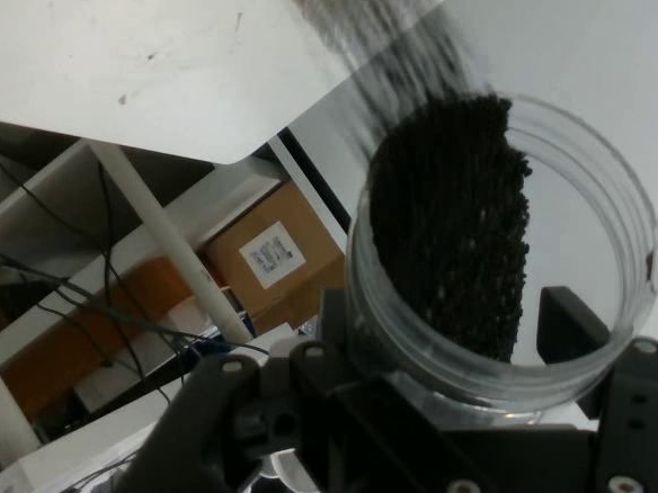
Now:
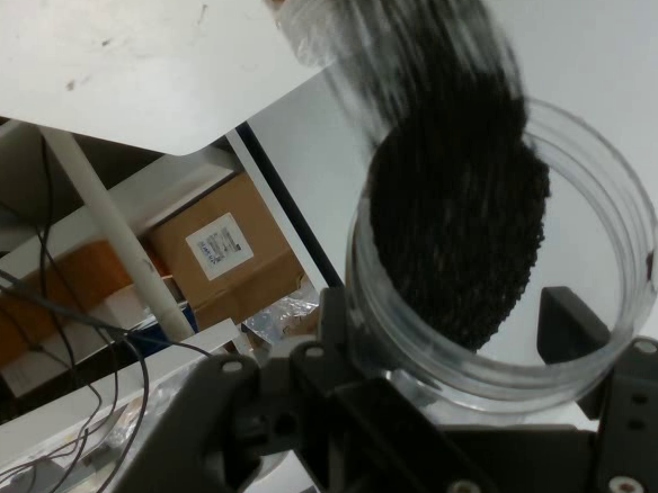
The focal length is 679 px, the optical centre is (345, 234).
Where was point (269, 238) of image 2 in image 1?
[320, 243]
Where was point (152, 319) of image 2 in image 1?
[214, 329]
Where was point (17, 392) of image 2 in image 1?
[91, 407]
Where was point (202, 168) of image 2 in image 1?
[250, 179]
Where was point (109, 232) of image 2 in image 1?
[167, 246]
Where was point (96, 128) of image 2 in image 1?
[148, 141]
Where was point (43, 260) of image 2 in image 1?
[108, 278]
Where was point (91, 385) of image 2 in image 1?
[160, 389]
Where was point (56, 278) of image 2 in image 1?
[124, 295]
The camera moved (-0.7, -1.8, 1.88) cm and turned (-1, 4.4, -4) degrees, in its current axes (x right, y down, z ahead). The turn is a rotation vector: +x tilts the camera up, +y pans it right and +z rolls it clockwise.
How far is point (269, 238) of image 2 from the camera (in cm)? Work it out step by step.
Same point in image 1: (320, 243)
Lens distortion: small
Without the rotation = (320, 243) rotated by (1, -4.4, 4) degrees = (267, 228)
Disparity in y = 228 - 238 = -10 px
Pixels from centre = 228 - 234 = -6 px
Depth = (focal length × move down - pixels from centre × move ahead) / disparity = (679 × (-1.8) - (-6) × 1.88) / (-10) = (-1222.2 - (-11.28)) / (-10) = -1210.92 / (-10) = 121.1 cm
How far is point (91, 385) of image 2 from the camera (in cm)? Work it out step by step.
Same point in image 1: (160, 389)
Lens distortion: small
Without the rotation = (160, 389) rotated by (1, -4.4, 4) degrees = (93, 365)
Disparity in y = 365 - 385 = -20 px
Pixels from centre = 365 - 234 = 131 px
Depth = (focal length × move down - pixels from centre × move ahead) / disparity = (679 × (-1.8) - 131 × 1.88) / (-20) = (-1222.2 - 246.28) / (-20) = -1468.48 / (-20) = 73.4 cm
